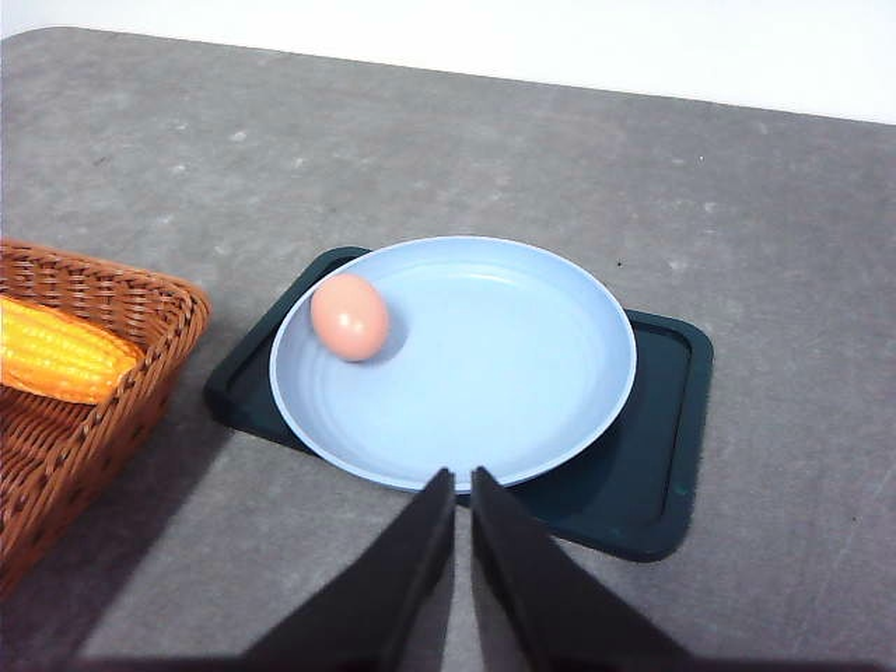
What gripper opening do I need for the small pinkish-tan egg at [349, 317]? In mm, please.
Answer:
50 mm.
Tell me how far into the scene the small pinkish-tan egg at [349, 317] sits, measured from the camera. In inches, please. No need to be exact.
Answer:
14 in.
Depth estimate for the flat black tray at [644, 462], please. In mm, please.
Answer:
325 mm.
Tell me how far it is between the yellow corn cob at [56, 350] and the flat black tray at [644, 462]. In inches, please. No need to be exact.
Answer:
12 in.
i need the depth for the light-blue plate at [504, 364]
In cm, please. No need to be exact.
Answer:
37 cm.
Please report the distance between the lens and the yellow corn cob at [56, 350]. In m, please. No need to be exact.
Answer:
0.33 m.
